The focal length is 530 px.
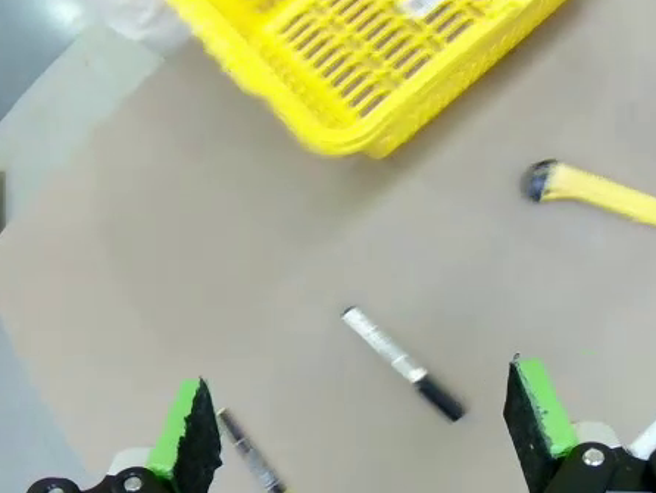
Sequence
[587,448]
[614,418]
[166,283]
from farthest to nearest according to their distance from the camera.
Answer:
[166,283], [614,418], [587,448]

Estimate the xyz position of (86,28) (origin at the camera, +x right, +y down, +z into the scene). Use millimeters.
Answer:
(-880, -777, 1671)

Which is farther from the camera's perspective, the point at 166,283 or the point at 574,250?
the point at 166,283

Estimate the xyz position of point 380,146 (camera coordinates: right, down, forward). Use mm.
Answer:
(40, -76, 398)

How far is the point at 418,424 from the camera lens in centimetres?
44.7

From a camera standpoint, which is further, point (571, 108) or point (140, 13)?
point (140, 13)

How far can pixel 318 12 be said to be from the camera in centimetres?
49.6

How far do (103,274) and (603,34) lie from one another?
55.9cm

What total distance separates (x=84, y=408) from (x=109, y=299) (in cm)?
12.4

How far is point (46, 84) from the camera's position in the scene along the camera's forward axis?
1.687 metres

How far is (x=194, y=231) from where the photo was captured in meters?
0.504

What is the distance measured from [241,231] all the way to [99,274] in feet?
0.552

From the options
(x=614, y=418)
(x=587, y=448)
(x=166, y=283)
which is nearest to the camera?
(x=587, y=448)

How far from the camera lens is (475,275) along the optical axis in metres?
0.448

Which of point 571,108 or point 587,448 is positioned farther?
point 571,108

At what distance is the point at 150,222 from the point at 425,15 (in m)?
0.339

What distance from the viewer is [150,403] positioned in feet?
1.636

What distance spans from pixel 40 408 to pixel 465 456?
1.503 metres

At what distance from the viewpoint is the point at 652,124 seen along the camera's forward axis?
42.3 cm

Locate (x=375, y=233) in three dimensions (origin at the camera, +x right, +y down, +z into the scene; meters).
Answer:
(0.042, -0.012, 0.468)

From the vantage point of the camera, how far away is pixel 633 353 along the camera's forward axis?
41.3 cm

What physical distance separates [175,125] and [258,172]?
0.352 ft

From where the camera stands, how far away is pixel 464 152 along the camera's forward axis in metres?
0.458
